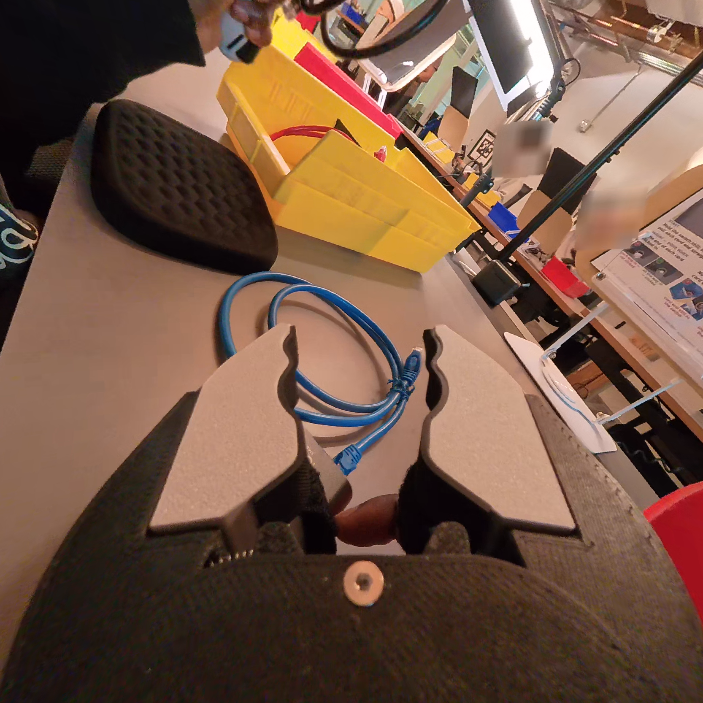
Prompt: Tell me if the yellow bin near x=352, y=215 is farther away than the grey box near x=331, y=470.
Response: Yes

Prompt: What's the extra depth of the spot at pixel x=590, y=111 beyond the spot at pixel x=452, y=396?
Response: 433.4 centimetres

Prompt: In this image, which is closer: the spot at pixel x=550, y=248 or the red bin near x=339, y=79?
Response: The red bin near x=339, y=79

